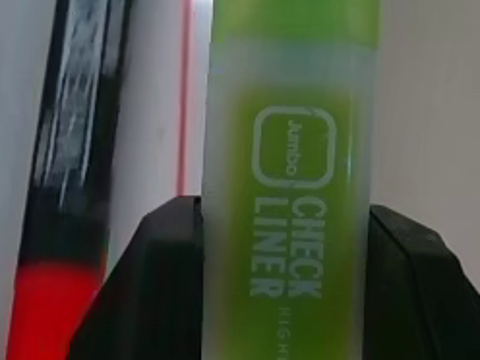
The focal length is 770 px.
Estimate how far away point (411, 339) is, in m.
0.09
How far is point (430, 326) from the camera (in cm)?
8.8
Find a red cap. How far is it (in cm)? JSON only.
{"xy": [55, 293], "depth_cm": 14.8}
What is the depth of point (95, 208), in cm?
15.5
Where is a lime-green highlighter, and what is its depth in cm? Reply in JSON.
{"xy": [295, 22], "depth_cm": 10.3}
